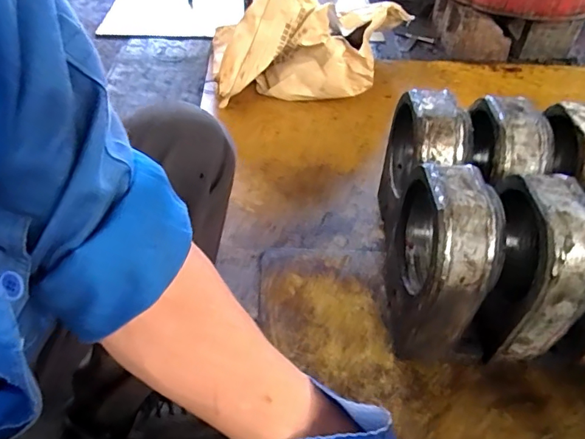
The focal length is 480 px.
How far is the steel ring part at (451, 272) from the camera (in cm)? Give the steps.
Edges: (437, 163), (437, 358)
Physical size ~ 32.7 cm
Size in the image = 358 - 163 = 195 px
Depth = focal length * physical size / size in the image = 480 * 32.7 / 195 = 80.5 cm
